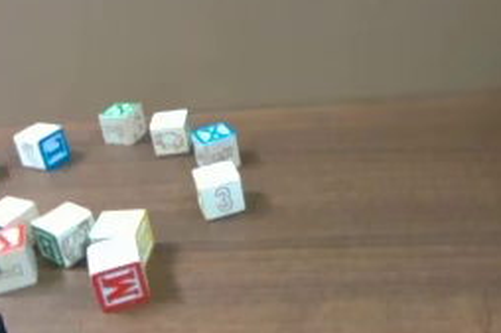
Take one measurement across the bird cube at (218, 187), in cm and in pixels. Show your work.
True size ≈ 3.9 cm
Edges: (213, 163), (225, 215)
Size in pixels = √((225 - 213)² + (215 - 163)²) = 53 px
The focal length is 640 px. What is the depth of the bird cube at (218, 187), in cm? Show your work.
Distance from the camera = focal length × true size / size in pixels = 640 × 3.9 / 53 = 47.1 cm
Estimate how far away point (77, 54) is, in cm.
62.7
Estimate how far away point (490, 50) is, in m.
0.610
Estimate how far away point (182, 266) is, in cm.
41.7
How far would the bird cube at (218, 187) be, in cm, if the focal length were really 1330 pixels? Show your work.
Distance from the camera = focal length × true size / size in pixels = 1330 × 3.9 / 53 = 97.9 cm
